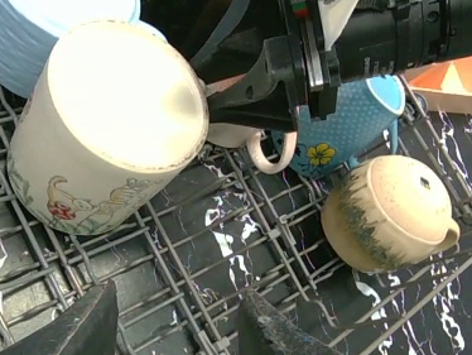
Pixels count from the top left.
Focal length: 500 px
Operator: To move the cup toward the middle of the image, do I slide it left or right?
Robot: right
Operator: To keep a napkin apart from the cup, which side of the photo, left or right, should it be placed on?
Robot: right
